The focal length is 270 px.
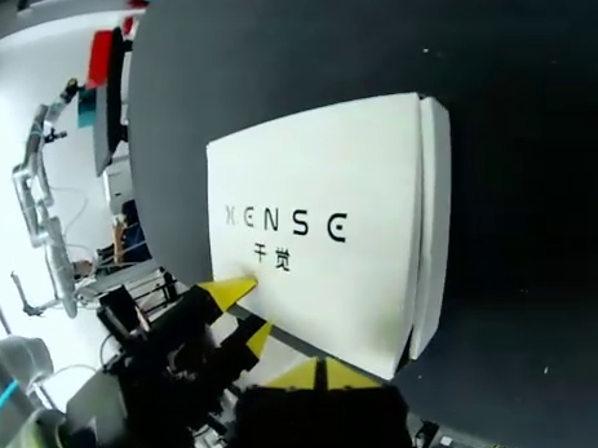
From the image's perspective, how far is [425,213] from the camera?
0.379 ft

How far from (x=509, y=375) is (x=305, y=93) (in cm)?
25.8

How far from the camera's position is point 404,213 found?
0.115 meters

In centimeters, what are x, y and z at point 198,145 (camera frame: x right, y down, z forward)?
(-13.4, -10.7, 33.4)

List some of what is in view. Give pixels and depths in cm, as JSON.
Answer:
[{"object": "box", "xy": [324, 229], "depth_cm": 14.8}]

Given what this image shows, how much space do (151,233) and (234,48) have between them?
0.515m

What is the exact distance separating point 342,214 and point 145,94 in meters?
0.582

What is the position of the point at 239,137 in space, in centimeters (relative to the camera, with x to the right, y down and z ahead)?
(-4.6, -6.7, 19.7)

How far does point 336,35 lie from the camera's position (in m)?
0.164

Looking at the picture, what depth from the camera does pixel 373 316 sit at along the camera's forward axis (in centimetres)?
13.1

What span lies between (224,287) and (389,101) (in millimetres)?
150

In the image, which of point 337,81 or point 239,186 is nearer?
point 337,81

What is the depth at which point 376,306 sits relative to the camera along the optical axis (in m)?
0.130

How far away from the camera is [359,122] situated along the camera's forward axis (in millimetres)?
126

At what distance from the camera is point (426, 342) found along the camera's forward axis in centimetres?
13.9

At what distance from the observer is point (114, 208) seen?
229.4 centimetres

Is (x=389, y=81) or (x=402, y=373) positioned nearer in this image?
(x=389, y=81)

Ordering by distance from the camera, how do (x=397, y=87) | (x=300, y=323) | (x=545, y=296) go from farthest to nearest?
(x=300, y=323) > (x=397, y=87) > (x=545, y=296)
